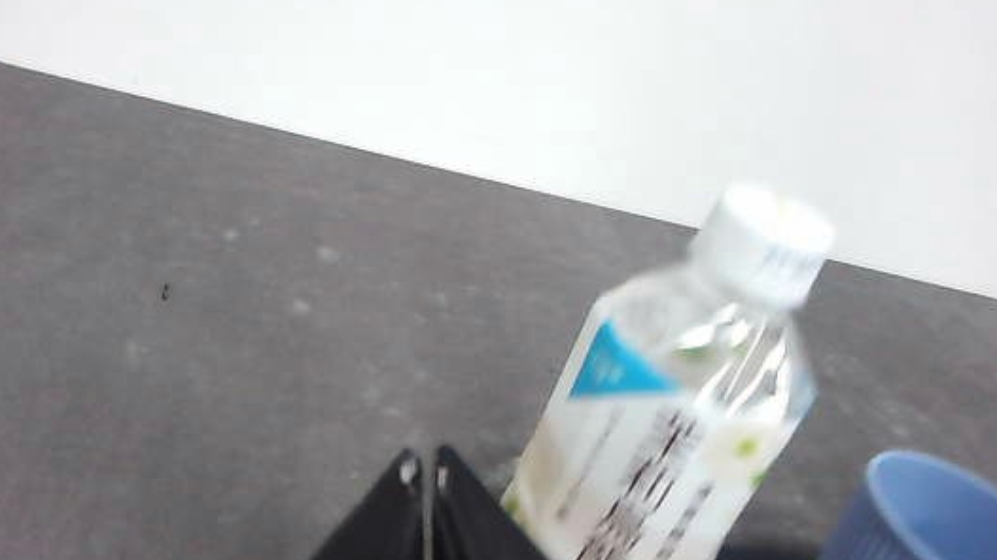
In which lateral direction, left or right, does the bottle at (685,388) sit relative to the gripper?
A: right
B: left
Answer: A: right
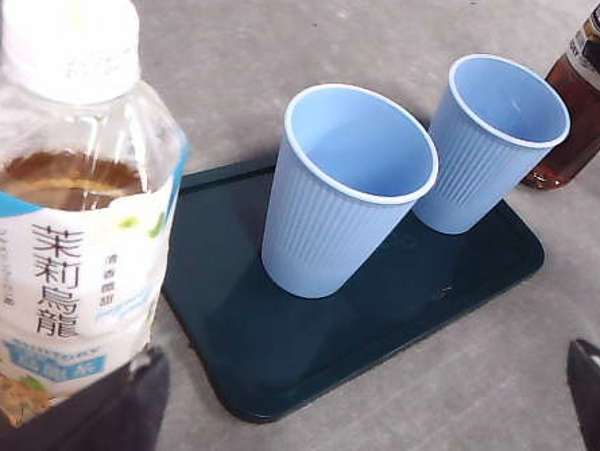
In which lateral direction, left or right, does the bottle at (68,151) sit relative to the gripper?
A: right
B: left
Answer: B: left
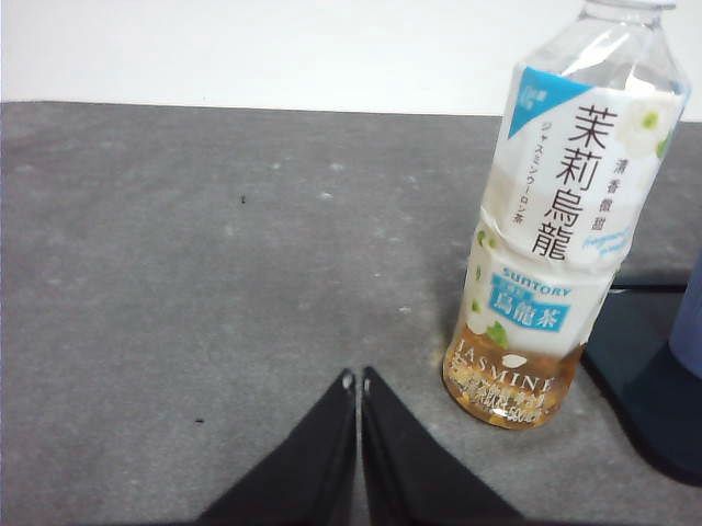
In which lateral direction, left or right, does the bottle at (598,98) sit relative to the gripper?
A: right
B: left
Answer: A: right
